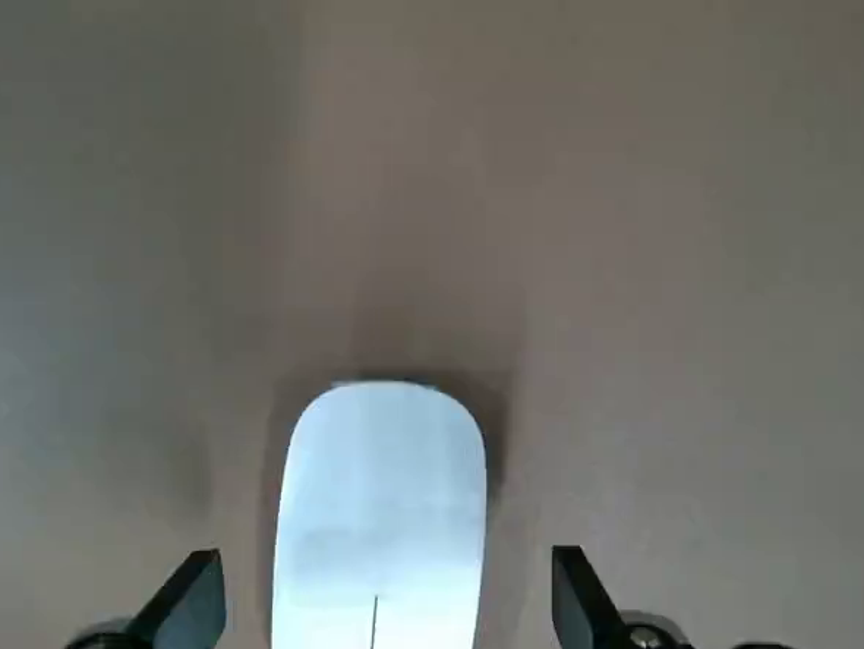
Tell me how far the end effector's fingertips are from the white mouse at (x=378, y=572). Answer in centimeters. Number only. 0.7
